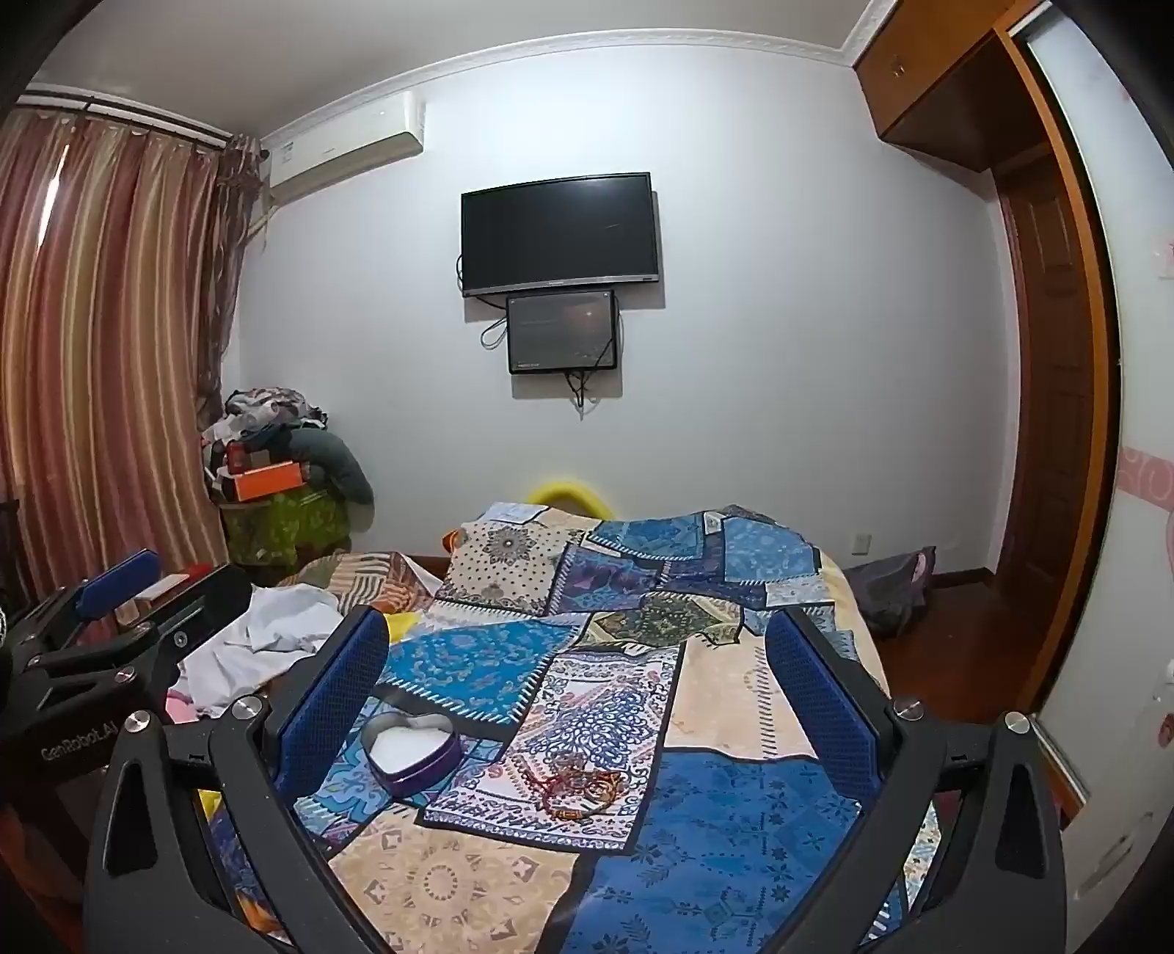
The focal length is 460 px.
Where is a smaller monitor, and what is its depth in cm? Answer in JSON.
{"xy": [552, 329], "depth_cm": 155.6}
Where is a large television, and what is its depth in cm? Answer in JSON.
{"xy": [588, 230], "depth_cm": 145.7}
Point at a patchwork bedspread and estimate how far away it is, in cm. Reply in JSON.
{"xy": [609, 650], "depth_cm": 56.1}
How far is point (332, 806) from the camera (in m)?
0.300
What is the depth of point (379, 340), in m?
1.743
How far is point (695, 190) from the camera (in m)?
1.414
